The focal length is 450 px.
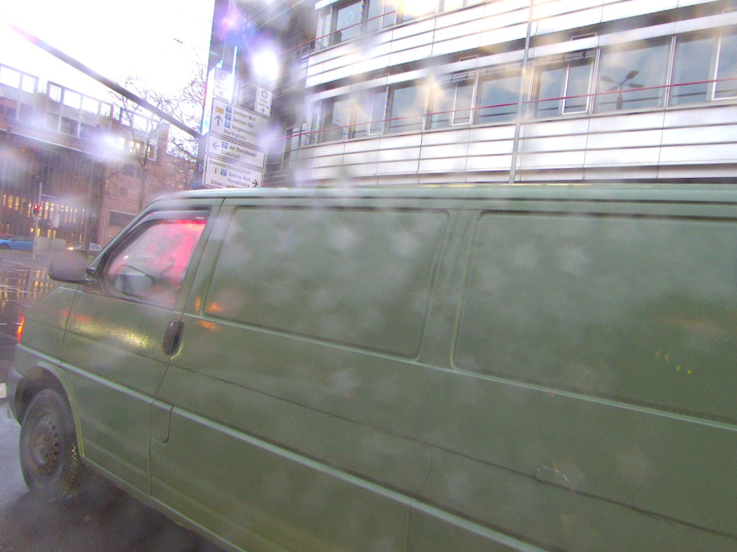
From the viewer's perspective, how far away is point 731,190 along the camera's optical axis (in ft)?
3.97

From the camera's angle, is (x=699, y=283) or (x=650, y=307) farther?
(x=699, y=283)

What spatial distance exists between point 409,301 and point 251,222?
40.2 inches

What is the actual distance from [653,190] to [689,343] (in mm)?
443

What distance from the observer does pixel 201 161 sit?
15.6 meters

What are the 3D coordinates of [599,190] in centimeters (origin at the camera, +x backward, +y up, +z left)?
(-139, 26, -72)

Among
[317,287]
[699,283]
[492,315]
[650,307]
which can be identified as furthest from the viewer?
[317,287]

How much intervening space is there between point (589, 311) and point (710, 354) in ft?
1.05

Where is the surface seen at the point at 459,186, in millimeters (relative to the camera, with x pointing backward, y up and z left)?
(-1673, 318, -335)

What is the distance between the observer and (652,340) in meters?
1.08

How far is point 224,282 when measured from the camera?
2.07 m

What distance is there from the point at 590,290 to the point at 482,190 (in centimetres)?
50

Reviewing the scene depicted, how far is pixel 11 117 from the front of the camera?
6277cm

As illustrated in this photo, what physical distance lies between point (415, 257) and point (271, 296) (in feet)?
2.29

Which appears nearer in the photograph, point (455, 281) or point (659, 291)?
point (659, 291)

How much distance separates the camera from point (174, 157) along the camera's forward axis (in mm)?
15387

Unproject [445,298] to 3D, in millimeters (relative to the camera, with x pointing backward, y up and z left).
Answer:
(-1365, -67, -233)

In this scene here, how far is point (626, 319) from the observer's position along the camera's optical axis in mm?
1128

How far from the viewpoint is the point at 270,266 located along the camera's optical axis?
1.95 m

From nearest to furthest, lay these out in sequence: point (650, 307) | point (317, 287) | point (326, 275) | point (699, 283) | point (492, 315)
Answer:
point (650, 307) < point (699, 283) < point (492, 315) < point (326, 275) < point (317, 287)

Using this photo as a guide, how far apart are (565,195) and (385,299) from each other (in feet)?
2.10

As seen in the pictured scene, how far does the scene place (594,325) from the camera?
114cm

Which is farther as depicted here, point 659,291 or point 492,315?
point 492,315
